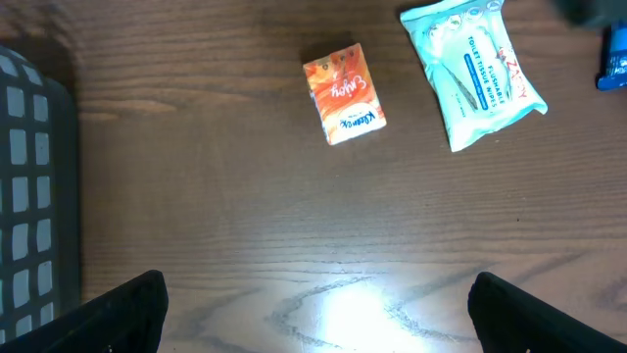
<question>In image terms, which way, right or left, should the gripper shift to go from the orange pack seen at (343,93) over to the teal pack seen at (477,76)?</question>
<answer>right</answer>
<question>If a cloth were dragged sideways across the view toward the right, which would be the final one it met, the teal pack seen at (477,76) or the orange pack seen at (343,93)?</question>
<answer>the teal pack</answer>
